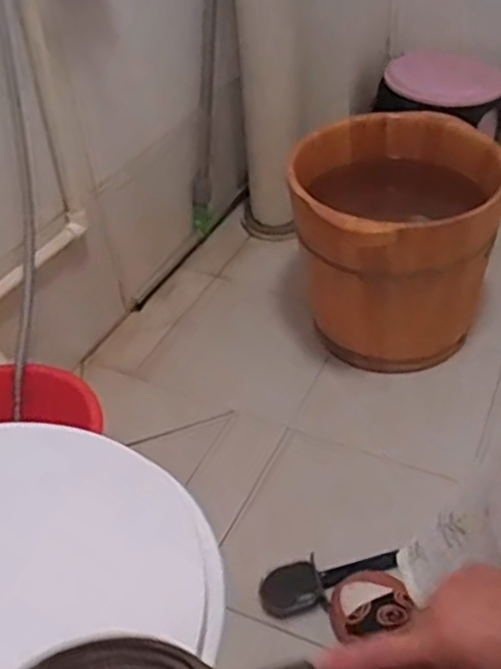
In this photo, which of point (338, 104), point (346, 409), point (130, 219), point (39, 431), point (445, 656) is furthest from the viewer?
point (338, 104)

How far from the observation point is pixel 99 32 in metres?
1.121

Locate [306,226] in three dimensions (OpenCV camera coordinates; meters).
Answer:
(0.087, -0.165, 1.073)

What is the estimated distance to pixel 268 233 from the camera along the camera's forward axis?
61.30 inches

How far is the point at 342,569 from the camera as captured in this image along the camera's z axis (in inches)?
37.29

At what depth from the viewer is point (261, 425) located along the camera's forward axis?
1.153 m

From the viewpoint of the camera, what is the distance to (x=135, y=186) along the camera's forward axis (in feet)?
4.199

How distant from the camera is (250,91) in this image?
4.594 ft

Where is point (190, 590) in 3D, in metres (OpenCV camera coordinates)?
(-0.041, 0.187, 0.551)

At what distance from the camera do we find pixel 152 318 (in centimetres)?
136.6

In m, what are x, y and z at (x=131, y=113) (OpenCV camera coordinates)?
(-0.200, -0.380, 1.231)

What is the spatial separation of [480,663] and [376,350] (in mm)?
844

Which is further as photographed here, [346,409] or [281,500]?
[346,409]

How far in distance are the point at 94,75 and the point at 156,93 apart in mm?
143

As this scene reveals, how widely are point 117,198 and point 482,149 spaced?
63.4 cm

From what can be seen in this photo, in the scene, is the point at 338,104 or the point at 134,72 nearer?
the point at 134,72

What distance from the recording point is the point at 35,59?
38.77 inches

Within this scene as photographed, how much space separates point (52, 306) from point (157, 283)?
0.225 m

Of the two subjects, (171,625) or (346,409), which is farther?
(346,409)

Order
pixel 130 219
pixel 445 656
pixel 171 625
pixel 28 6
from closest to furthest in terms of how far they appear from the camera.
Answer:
pixel 445 656
pixel 171 625
pixel 28 6
pixel 130 219

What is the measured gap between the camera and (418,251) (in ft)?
3.259

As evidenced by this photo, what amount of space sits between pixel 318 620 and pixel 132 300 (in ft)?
2.224

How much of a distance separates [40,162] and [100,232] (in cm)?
20.1
